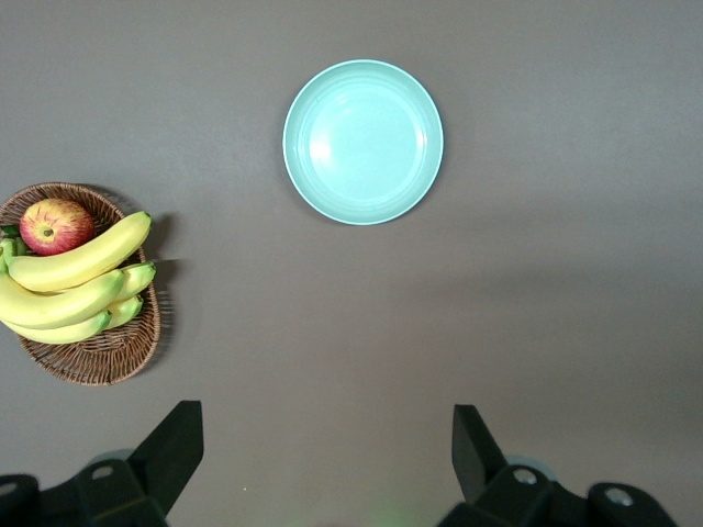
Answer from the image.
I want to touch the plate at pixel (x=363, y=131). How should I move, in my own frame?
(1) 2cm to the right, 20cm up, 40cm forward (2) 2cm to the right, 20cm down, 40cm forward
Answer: (1) 2cm to the right, 20cm up, 40cm forward
